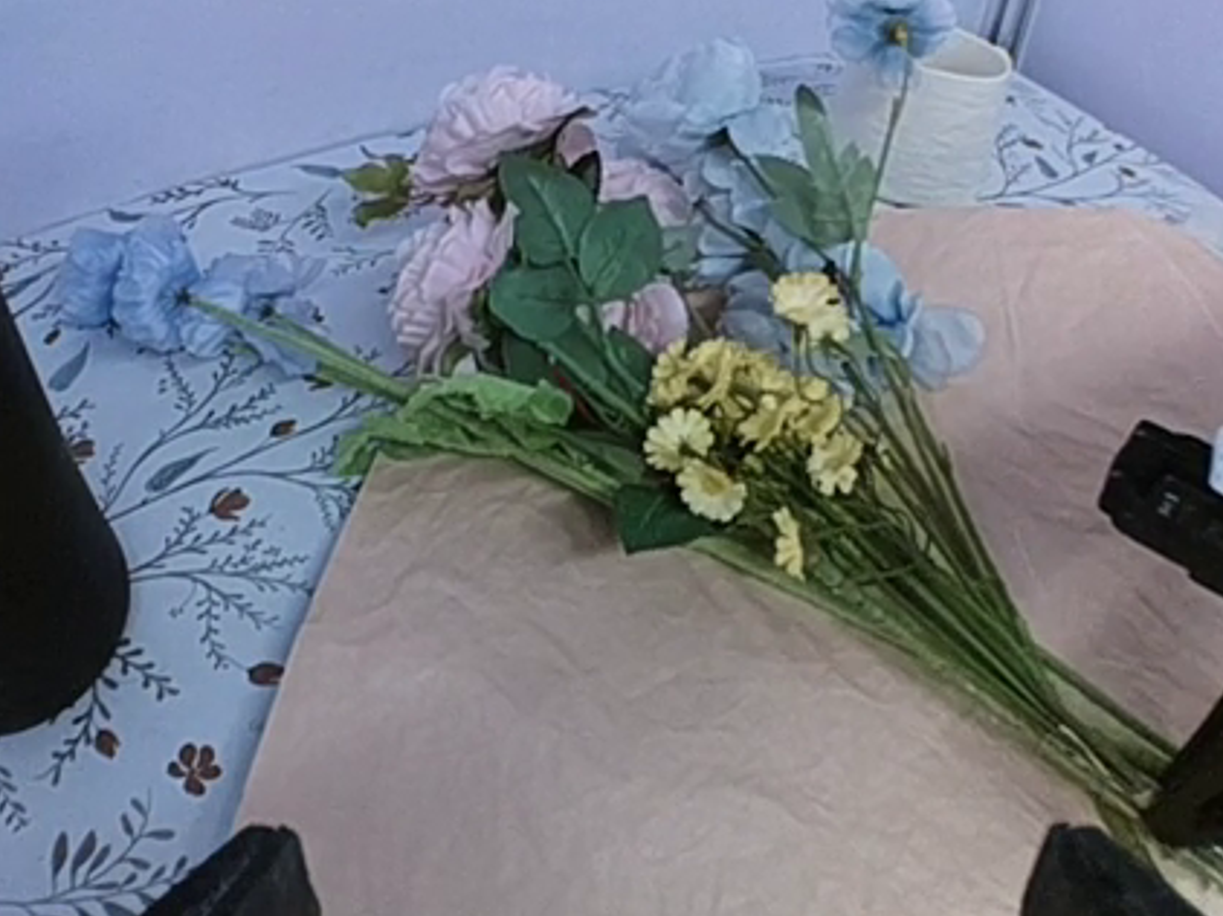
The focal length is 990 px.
1. What sign is the pale blue bloom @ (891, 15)'s horizontal offset from centre if rightward counts as positive, positive or negative?
positive
2. In a horizontally flipped copy of this photo, is the pale blue bloom to the right or left of the green leaf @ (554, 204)?
left
